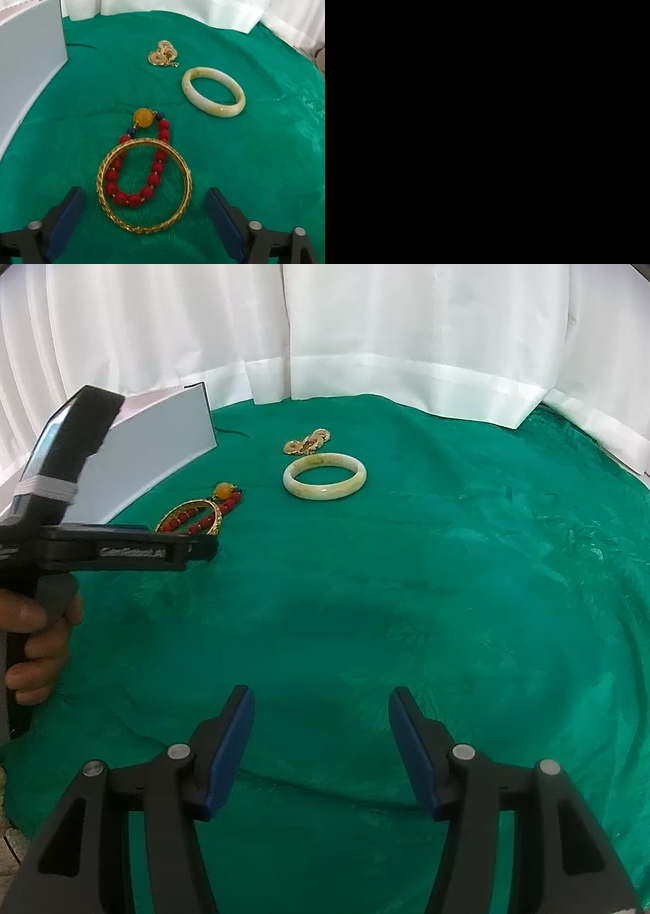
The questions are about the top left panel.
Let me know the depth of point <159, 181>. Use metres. Around 0.120 metres.
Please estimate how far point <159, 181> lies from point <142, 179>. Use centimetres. Around 1.2 centimetres.
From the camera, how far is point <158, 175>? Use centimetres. Around 12.2 centimetres.
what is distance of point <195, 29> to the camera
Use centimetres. Around 29.7 centimetres.
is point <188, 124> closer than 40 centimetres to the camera Yes.
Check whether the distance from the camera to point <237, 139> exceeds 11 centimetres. Yes.
